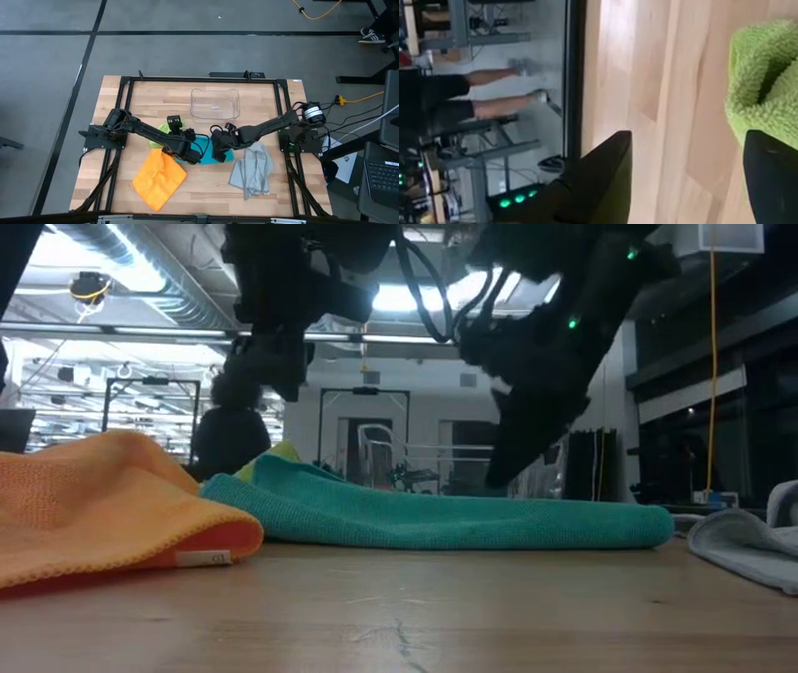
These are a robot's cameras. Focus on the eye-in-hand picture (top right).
Of the point at (718, 108) and the point at (523, 148), the one sitting further away is the point at (523, 148).
Of the point at (455, 178) and the point at (625, 173), the one sitting further away is the point at (455, 178).
Relative to the camera, the point at (424, 151) sits at a depth of 10.8 feet.
